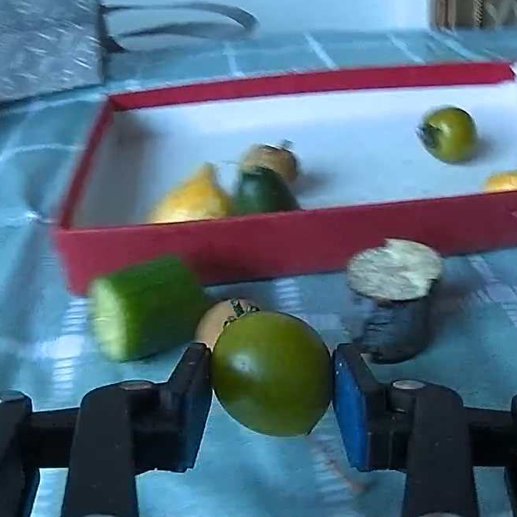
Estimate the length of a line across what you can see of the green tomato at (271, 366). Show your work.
Actual size ≈ 3.2 cm
Edges: (271, 312), (271, 436)
Size in pixels = 436 − 312 = 124 px
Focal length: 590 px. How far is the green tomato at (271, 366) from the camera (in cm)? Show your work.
Depth = focal length × actual size ÷ size in pixels = 590 × 3.2 ÷ 124 = 15.2 cm
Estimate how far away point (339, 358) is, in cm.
13.4
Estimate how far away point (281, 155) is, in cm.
30.1
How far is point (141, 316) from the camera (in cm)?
19.9
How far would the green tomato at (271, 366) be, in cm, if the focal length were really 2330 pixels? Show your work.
Depth = focal length × actual size ÷ size in pixels = 2330 × 3.2 ÷ 124 = 60.1 cm
